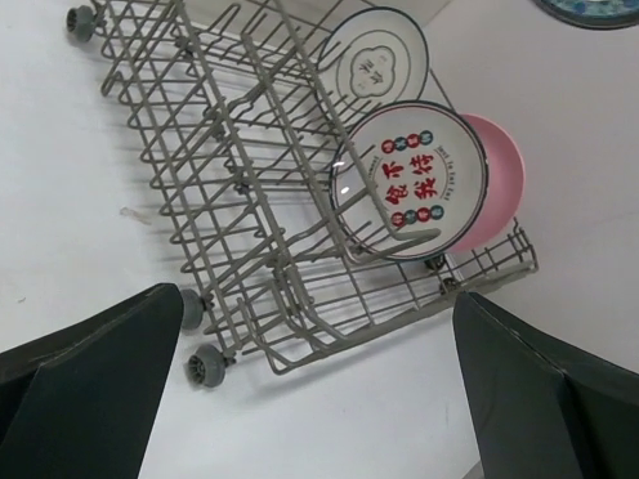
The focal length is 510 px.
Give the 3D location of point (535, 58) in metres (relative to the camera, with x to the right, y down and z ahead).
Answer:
(0.361, -0.303, 0.833)

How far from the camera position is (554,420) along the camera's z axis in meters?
0.08

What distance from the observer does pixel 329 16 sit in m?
0.76

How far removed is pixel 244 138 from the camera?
0.62 m

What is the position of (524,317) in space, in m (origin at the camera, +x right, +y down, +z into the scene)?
(0.358, 0.136, 0.867)

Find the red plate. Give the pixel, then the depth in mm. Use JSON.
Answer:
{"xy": [414, 182], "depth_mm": 624}

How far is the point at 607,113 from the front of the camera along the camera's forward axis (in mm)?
769

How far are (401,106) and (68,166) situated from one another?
380mm

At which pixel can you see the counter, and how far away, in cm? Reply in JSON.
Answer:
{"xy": [13, 146], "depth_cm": 43.5}

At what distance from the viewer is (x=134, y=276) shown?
17.72 inches

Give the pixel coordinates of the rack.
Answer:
(231,171)

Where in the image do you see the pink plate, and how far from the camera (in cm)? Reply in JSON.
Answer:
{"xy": [499, 179], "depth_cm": 68.9}

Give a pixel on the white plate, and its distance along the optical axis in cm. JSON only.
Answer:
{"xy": [374, 58], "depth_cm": 71.3}

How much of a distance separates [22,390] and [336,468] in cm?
46.2

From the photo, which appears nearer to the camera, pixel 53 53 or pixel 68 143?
pixel 68 143

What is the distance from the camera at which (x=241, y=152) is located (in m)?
0.38

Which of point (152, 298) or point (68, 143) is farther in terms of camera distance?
point (68, 143)

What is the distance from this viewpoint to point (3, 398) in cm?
7.3

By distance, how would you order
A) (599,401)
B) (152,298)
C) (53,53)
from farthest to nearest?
(53,53) > (152,298) > (599,401)

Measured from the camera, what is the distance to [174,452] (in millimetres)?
395

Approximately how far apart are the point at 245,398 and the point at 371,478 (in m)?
0.16

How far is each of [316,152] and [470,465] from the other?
1.475ft
